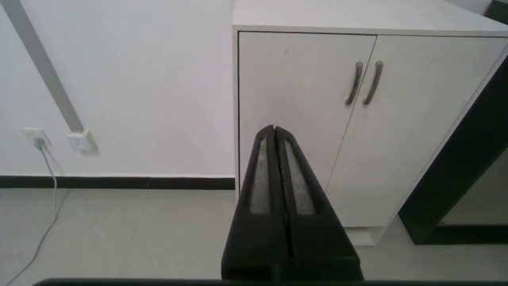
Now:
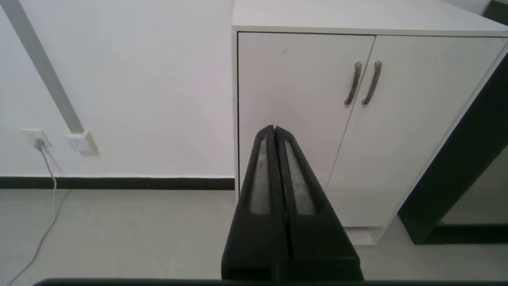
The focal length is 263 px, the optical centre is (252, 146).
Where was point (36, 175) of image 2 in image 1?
[36, 174]
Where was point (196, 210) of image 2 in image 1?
[196, 209]
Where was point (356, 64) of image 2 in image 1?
[357, 64]
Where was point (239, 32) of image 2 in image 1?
[240, 32]
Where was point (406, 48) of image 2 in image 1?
[407, 47]
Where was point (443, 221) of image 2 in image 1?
[443, 221]
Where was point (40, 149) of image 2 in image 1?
[41, 149]
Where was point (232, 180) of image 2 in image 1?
[233, 180]
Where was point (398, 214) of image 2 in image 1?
[398, 214]
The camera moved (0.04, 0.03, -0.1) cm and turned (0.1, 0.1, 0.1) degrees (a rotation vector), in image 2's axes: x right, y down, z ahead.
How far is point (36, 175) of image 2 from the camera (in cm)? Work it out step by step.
In image 1: (36, 174)
Lens distortion: small
Without the rotation = (36, 174) rotated by (-0.1, -0.1, -0.1) degrees = (35, 175)
Shift in x = 35 - 36 = -1 px, too small to triangulate
Estimated depth ≈ 106.9 cm
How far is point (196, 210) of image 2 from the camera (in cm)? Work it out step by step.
In image 1: (196, 209)
Lens distortion: small
Without the rotation = (196, 209) rotated by (-0.1, -0.1, -0.1) degrees = (196, 210)
Shift in x = 196 - 196 = 0 px, too small to triangulate
Estimated depth ≈ 105.5 cm
